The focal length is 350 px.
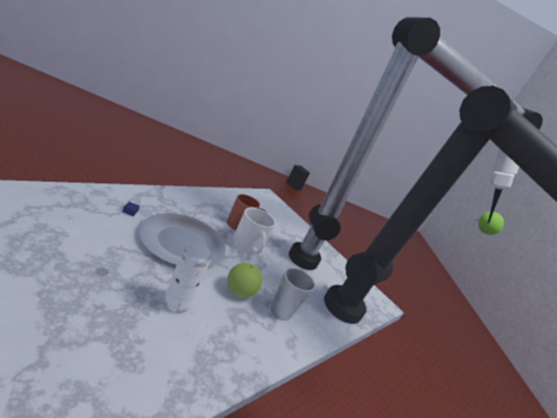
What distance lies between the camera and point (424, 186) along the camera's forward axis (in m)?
0.72

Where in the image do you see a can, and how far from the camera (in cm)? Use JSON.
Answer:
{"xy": [187, 277], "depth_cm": 61.7}

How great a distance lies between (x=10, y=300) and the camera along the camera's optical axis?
54.4cm

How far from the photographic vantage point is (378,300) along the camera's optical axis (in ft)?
3.29

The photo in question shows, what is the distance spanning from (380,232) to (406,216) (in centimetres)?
7.3

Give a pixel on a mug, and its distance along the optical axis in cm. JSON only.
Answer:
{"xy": [253, 232], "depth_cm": 89.3}

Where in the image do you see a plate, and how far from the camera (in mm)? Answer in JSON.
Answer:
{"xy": [177, 233], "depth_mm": 863}

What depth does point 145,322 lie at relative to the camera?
0.61m

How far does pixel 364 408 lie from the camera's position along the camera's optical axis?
1.74 metres

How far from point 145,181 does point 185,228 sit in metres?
2.01

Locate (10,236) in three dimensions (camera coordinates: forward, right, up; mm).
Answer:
(648, -497, -51)

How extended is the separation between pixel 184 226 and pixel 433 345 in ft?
7.42

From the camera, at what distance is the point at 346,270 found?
2.720 ft

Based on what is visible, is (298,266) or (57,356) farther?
(298,266)

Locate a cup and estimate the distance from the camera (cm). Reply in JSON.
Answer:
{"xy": [291, 294], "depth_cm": 72.2}

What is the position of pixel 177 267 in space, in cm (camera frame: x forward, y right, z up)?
(62.2, -17.9, -10.5)

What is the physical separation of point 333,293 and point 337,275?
15.8cm

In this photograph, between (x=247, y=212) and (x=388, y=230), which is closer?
(x=388, y=230)

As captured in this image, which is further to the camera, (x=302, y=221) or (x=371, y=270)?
(x=302, y=221)

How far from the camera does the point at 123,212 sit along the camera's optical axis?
849mm

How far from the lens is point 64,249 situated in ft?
2.22
